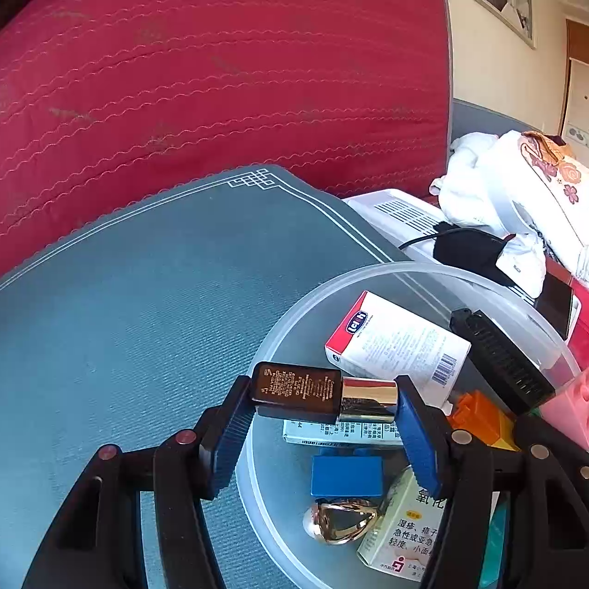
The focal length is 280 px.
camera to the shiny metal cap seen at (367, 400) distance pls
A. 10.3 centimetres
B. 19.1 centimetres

A.

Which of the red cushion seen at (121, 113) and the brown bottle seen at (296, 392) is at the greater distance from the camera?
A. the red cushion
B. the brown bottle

A.

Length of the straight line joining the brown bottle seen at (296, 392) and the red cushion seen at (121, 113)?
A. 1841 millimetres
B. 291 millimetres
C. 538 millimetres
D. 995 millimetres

C.

